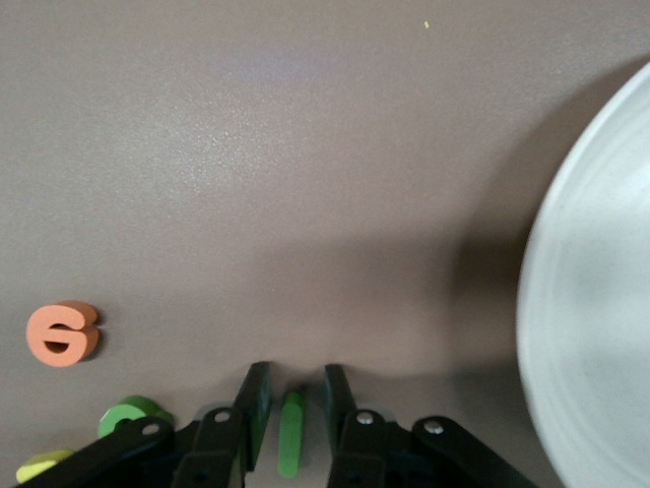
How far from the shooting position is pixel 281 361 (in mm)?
158

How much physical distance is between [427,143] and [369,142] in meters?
0.021

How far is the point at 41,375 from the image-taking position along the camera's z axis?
0.166 m

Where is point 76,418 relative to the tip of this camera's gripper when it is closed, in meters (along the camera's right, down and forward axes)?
(-0.097, 0.014, 0.003)

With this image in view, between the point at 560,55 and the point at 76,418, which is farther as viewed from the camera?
the point at 76,418

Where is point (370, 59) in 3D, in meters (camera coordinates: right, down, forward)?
(0.016, -0.068, 0.144)

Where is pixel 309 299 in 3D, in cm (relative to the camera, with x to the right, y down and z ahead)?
(-0.7, 2.1, 15.4)

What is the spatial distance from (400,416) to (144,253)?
121mm

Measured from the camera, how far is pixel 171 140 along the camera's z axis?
0.152 m

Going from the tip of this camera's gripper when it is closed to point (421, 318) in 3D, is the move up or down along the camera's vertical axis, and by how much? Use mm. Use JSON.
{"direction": "up", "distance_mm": 32}

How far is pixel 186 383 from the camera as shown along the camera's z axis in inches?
6.37

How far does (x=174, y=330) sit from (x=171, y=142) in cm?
7.5

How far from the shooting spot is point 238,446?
0.106 metres

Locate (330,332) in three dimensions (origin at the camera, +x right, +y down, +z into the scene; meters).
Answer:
(0.001, 0.034, 0.155)

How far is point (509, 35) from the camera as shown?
14.0cm

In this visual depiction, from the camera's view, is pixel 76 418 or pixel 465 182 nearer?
pixel 465 182

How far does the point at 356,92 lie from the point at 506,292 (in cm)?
9.4

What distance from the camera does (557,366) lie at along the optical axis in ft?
0.461

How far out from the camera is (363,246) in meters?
0.151

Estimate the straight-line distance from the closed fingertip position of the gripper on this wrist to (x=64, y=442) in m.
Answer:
0.106

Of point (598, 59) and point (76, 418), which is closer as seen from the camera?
point (598, 59)

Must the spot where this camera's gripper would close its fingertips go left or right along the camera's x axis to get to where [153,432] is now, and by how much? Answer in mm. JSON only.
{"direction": "left", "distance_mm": 37}

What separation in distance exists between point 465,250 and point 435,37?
79 mm

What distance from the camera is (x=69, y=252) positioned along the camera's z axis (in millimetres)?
160

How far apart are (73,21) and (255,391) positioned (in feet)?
0.512
